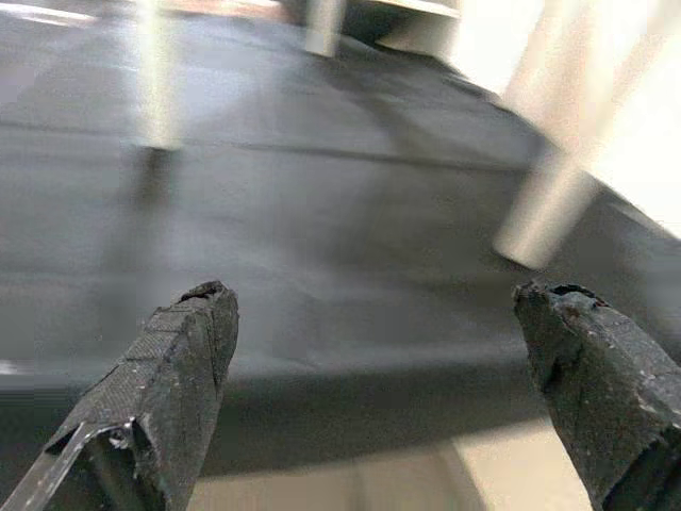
**Question:** I want to know how far the surface at (73, 216) is from the camera. Use cm. Round it. Just the number.
**Answer:** 30

**Question:** am i right that the surface at (515, 75) is further from camera than the surface at (147, 192)
**Answer:** Yes.

**Question:** For the surface at (467, 201) and the surface at (81, 178), how much farther from the camera is the first? Use cm. Round it. Just the number.
**Answer:** 11

**Question:** farther from camera: the surface at (455, 62) or the surface at (44, 108)?
**Answer:** surface at (455, 62)

**Question:** Please determine how far apart the surface at (467, 201) and the surface at (73, 216) are. Use cm. Round it. Just the number.
**Answer:** 35

